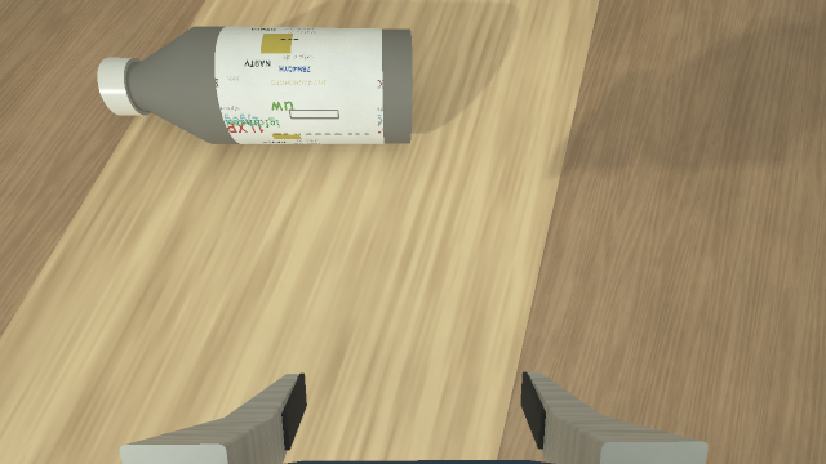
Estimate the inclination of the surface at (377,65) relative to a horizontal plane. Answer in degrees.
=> 15
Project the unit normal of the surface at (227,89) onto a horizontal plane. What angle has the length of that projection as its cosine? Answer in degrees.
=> 52
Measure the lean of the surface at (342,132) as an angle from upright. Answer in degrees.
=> 6
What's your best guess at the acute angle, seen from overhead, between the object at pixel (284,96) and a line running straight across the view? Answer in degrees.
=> 2
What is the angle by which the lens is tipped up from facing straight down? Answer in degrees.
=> 18
